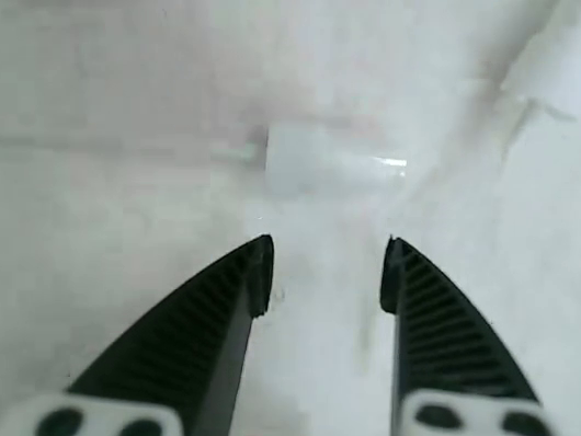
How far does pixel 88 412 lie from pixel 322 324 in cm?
11.8

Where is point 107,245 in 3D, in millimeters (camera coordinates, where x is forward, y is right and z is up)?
(185, -67, -10)

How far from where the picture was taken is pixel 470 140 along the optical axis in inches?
6.33

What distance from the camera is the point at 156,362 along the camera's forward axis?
9.3 centimetres

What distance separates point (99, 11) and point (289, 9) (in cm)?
6.1

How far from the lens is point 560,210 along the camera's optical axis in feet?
0.541

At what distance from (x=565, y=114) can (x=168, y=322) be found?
0.136 metres

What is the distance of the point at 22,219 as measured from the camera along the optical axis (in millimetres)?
185

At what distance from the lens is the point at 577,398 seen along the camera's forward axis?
0.187m

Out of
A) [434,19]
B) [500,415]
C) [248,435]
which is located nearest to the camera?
[500,415]

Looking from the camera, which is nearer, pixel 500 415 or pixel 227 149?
pixel 500 415

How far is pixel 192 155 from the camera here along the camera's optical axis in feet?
0.562

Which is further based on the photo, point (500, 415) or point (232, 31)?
point (232, 31)

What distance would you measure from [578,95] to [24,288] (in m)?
0.208

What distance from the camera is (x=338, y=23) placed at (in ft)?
0.505

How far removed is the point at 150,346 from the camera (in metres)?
0.097

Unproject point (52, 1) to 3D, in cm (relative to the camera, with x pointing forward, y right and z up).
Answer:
(16.0, -7.6, 6.9)

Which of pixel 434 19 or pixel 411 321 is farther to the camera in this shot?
pixel 434 19

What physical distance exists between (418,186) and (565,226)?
2.05 inches

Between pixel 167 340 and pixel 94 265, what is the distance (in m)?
0.103

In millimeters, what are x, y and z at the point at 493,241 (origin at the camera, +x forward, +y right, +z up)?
(171, 71, -8)

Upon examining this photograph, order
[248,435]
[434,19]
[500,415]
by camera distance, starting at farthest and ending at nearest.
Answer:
[248,435] > [434,19] > [500,415]

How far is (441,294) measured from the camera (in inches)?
4.39
